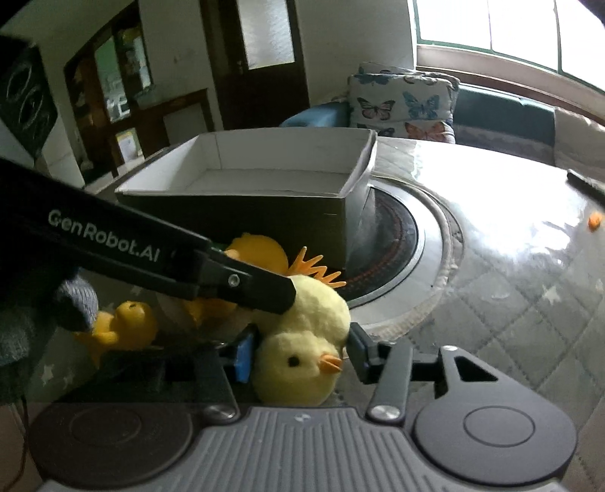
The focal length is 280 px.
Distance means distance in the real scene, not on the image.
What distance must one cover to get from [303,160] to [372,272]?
0.22m

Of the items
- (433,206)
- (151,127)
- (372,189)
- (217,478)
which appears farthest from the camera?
(151,127)

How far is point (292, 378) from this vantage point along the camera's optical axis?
0.375ft

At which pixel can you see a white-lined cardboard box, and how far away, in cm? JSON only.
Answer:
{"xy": [265, 181], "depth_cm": 39.0}

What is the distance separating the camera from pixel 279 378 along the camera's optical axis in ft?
0.38

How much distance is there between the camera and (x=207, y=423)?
0.173 ft

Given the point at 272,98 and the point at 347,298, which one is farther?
the point at 272,98

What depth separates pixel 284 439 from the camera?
1.93 inches

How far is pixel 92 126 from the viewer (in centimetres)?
299.9

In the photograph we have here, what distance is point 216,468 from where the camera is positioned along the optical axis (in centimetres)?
4.0

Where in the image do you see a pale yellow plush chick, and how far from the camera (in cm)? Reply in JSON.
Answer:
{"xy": [303, 341], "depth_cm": 12.0}

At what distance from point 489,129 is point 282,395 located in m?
1.93

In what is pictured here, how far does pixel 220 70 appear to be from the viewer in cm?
197.7

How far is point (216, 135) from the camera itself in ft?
1.32

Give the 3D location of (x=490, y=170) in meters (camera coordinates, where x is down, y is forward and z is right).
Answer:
(-0.155, 0.379, 0.318)

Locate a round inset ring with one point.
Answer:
[407, 256]

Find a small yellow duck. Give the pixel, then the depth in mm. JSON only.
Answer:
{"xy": [121, 325], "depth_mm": 173}

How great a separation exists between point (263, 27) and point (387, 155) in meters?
2.39

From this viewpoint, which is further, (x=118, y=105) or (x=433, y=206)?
(x=118, y=105)

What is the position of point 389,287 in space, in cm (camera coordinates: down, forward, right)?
(2.0, 22.7, 7.3)

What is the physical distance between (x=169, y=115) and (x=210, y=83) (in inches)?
25.76
